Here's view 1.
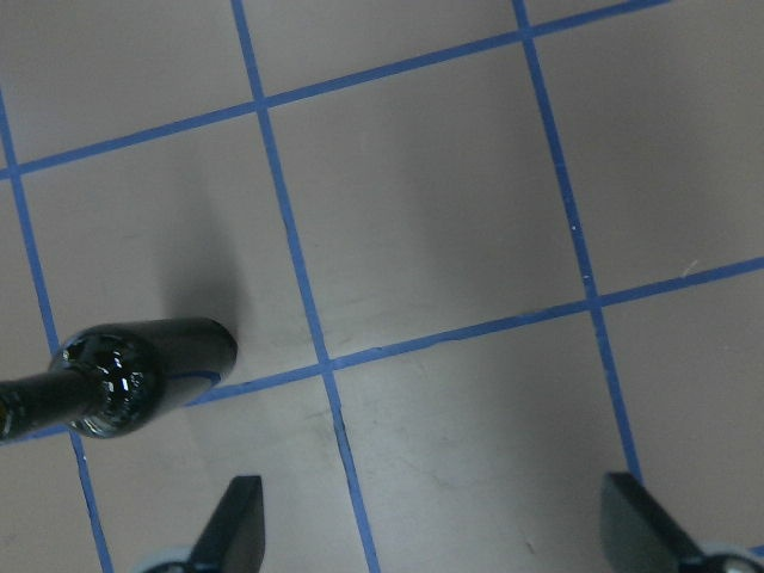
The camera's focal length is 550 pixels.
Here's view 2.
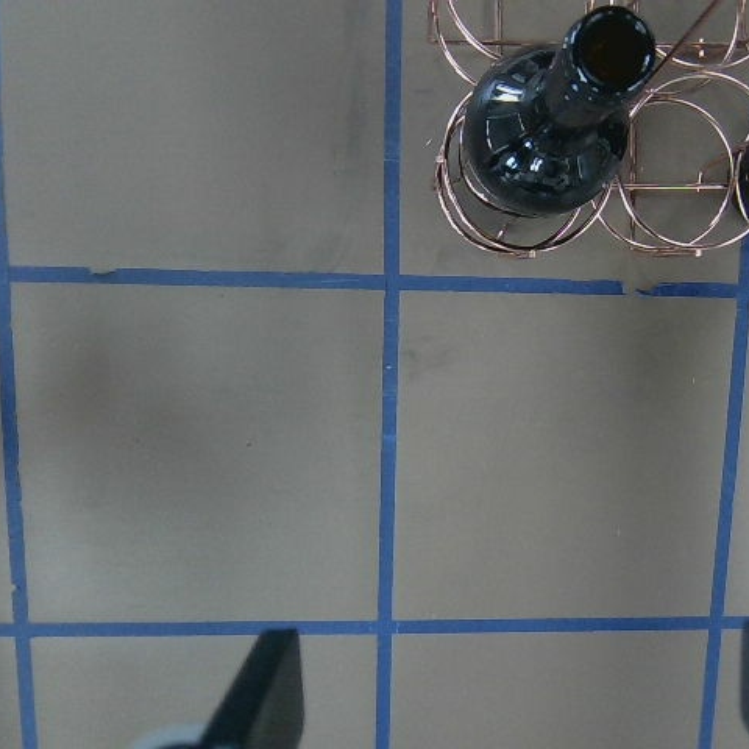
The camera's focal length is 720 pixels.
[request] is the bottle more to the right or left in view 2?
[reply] right
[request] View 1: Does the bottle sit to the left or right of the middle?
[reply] left
